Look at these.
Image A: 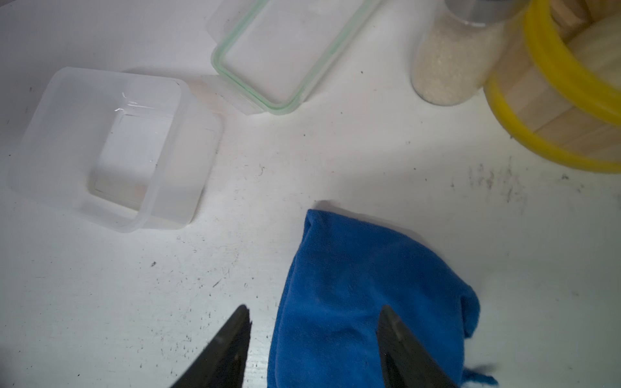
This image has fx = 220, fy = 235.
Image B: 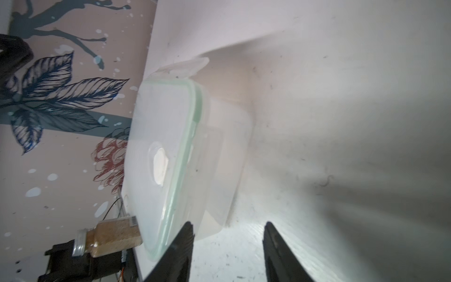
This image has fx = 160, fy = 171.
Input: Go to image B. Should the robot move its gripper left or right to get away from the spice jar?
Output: right
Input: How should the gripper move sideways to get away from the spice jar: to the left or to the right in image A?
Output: left
